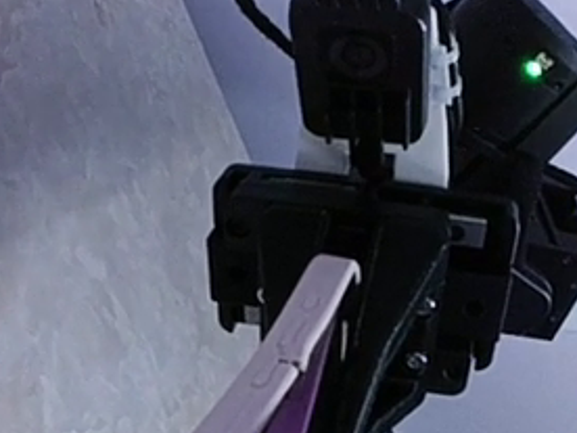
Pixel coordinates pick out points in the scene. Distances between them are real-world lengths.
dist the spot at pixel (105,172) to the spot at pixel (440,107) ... 24.0 centimetres
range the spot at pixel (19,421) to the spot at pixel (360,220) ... 15.8 centimetres
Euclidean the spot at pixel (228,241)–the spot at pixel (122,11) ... 31.7 centimetres
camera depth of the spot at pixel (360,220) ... 22.6 centimetres
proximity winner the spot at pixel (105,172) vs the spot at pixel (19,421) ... the spot at pixel (19,421)
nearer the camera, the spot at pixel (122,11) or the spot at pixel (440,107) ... the spot at pixel (440,107)
